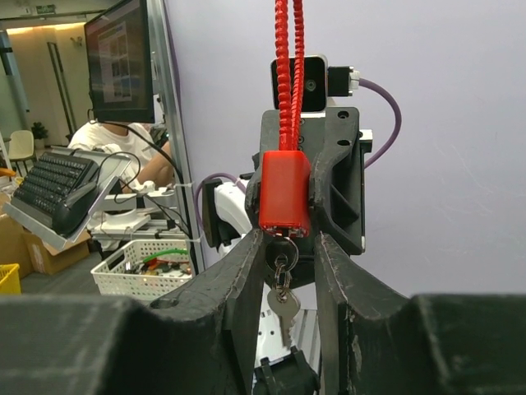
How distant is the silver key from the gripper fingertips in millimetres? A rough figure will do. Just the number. 28
